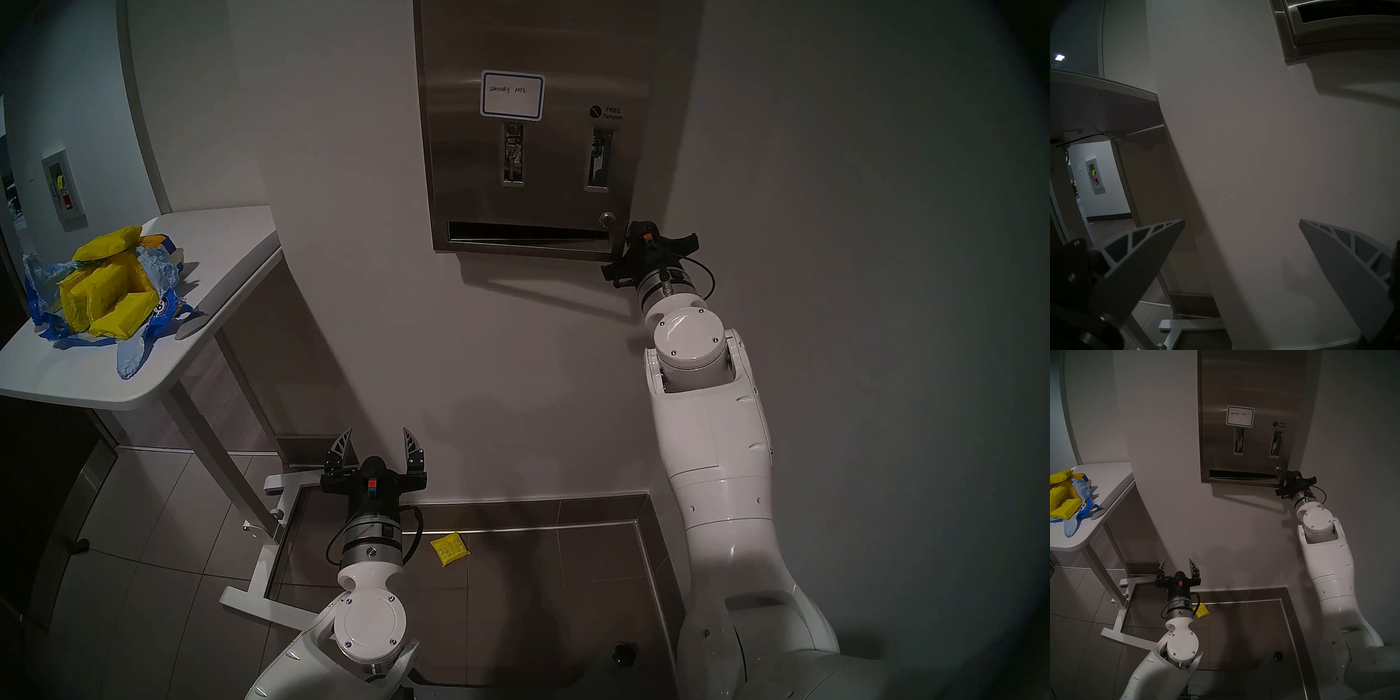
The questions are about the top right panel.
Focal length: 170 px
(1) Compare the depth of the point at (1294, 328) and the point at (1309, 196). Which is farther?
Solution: point at (1294, 328)
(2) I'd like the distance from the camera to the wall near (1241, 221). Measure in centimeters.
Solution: 39.1
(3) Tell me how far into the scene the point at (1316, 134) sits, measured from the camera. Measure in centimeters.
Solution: 31.5
